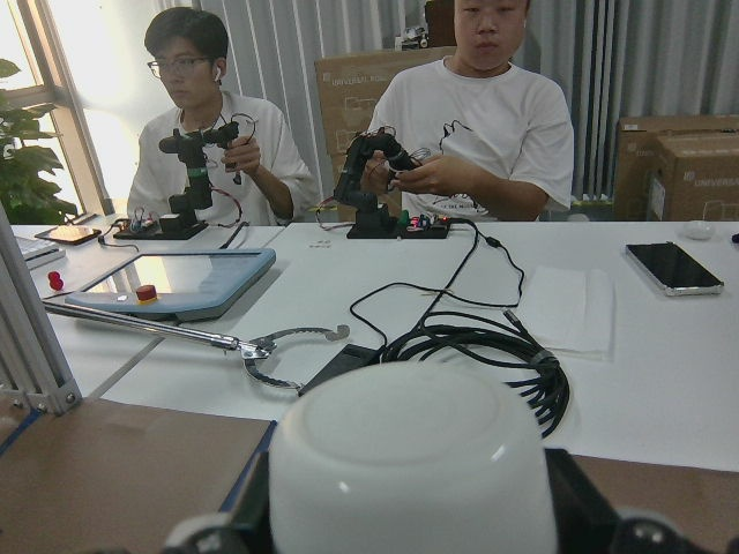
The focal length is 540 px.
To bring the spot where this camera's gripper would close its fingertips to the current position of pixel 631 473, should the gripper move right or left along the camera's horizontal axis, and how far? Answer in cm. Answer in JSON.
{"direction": "right", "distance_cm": 17.6}

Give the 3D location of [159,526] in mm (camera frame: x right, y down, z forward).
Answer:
(-155, 183, 391)

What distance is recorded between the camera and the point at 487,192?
1267 millimetres

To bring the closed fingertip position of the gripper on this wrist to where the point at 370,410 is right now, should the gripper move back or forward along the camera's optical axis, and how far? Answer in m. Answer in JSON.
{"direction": "back", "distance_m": 0.030}

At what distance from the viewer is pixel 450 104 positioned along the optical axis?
1.373m

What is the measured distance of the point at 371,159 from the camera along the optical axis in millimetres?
1156

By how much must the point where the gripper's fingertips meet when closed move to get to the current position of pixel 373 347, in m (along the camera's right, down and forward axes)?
(-0.010, 0.036, 0.550)

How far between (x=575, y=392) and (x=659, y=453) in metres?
0.105

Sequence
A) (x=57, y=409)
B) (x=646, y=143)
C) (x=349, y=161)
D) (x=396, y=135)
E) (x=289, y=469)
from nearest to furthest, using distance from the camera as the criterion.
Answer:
(x=289, y=469) → (x=57, y=409) → (x=349, y=161) → (x=396, y=135) → (x=646, y=143)

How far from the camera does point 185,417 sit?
0.498 meters

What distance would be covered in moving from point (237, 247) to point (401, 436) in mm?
1017

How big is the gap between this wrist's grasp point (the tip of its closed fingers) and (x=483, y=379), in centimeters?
4.1

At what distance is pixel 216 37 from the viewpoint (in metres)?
1.372

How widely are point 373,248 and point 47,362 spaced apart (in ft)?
2.000

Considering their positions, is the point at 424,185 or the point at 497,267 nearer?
the point at 497,267

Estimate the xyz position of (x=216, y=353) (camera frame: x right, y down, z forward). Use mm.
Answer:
(-214, 105, 739)

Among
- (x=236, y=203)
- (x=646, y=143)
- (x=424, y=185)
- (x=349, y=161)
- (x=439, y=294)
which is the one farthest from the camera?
(x=646, y=143)

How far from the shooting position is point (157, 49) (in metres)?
1.329

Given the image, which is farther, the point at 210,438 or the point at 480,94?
the point at 480,94

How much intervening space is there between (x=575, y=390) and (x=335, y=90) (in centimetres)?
246.5

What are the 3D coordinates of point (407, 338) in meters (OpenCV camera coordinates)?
(0.045, 0.079, 0.689)

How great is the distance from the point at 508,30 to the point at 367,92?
5.334 feet

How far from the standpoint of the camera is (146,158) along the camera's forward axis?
1.541 metres

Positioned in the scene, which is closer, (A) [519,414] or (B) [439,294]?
(A) [519,414]

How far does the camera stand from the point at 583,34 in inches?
110.50

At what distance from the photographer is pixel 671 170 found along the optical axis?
226.3cm

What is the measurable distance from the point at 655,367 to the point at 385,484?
1.955 feet
